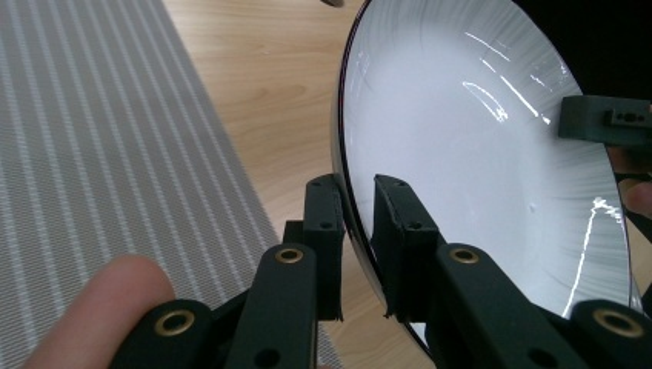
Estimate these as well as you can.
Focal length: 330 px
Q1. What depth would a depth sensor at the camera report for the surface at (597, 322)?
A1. The depth of the surface at (597, 322) is 5.6 cm.

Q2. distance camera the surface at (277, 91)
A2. The depth of the surface at (277, 91) is 32.3 cm.

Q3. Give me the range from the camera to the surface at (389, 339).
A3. The depth of the surface at (389, 339) is 23.6 cm.

